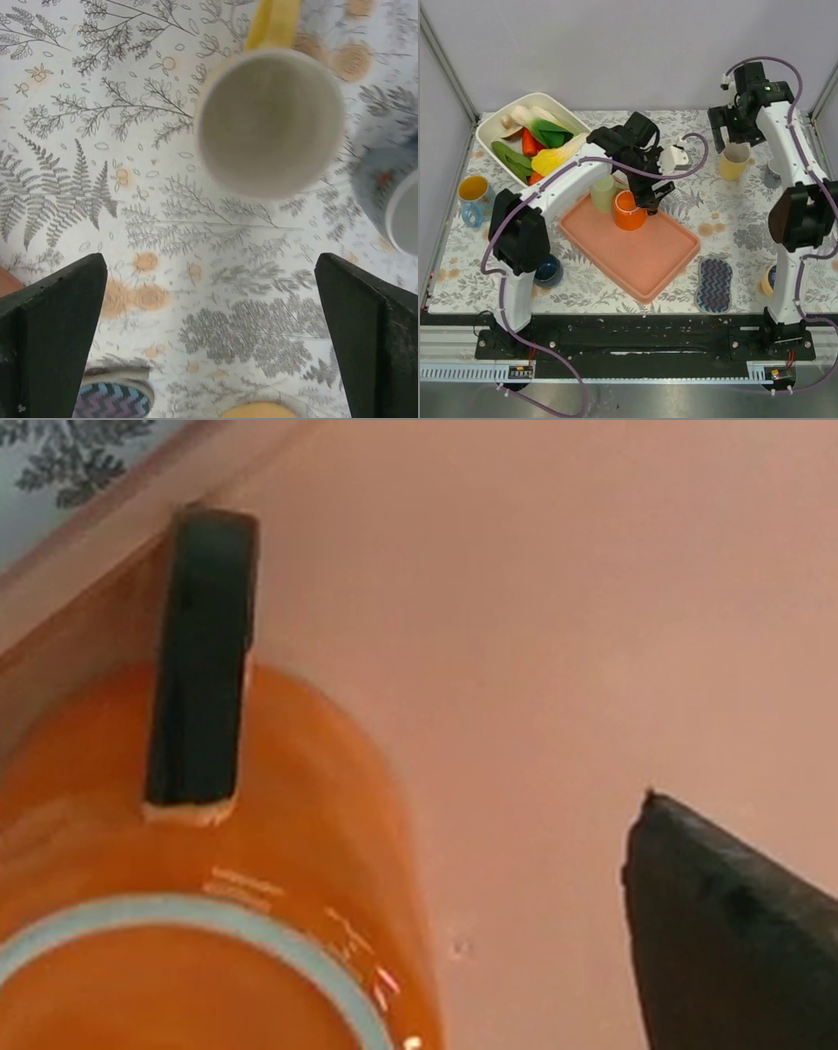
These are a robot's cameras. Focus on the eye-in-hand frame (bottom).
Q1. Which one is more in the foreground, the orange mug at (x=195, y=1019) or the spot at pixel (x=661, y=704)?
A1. The orange mug at (x=195, y=1019), by the look of it.

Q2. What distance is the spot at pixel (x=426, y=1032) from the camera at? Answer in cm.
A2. 20.2 centimetres from the camera.

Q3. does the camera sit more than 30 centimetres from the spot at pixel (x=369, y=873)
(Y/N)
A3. N

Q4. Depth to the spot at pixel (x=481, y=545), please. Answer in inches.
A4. Estimated at 10.5 inches.

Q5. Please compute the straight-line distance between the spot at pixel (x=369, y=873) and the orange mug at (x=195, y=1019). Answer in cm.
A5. Close to 3.4 centimetres.

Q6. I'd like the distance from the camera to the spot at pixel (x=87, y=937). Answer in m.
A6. The spot at pixel (x=87, y=937) sits about 0.189 metres away.

